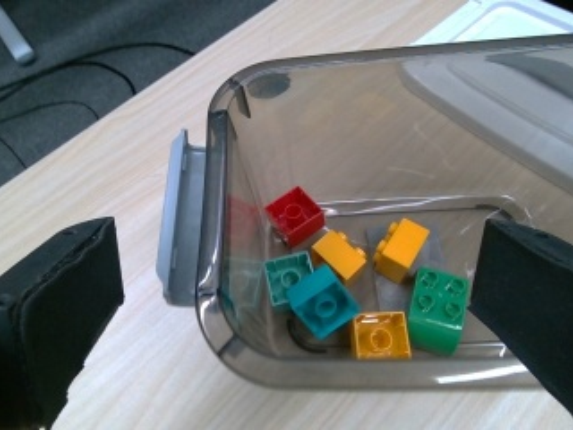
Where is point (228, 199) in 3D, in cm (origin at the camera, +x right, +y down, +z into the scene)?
(-2.7, -0.7, 17.9)

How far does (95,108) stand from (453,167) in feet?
4.01

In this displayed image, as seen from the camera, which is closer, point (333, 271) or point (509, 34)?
point (333, 271)

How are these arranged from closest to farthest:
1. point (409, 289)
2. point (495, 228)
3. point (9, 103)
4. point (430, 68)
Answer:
point (495, 228), point (430, 68), point (409, 289), point (9, 103)

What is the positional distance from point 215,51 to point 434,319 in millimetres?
334

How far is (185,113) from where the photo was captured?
1.210 feet

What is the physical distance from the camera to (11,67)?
1338 millimetres

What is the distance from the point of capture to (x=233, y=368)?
5.46 inches

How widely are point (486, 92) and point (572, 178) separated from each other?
0.13 metres

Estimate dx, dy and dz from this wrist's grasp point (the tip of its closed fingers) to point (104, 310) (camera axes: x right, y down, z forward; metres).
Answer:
(-0.041, 0.013, -0.033)

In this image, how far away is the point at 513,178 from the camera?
0.32m

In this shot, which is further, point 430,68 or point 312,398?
point 312,398

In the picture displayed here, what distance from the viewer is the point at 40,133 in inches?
46.84

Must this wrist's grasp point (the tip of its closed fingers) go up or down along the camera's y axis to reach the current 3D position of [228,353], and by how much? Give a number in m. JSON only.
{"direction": "down", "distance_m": 0.043}

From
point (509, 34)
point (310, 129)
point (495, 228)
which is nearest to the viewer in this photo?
point (495, 228)

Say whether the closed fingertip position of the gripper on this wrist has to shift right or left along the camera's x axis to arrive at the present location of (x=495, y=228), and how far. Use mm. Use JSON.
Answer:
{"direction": "right", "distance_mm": 45}

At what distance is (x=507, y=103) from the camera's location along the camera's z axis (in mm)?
240

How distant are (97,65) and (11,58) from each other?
355mm

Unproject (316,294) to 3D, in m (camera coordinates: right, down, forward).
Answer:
(0.018, 0.050, 0.246)

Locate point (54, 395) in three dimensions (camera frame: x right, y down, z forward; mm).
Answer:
(-40, 31, 64)

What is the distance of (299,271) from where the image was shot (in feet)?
0.85

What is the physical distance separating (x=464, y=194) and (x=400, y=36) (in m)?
0.19

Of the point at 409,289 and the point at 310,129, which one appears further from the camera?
the point at 409,289

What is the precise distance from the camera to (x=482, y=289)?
9.5 cm

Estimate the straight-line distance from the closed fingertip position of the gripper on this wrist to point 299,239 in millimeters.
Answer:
173

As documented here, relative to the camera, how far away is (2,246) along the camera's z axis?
1.013ft

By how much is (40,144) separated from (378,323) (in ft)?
4.18
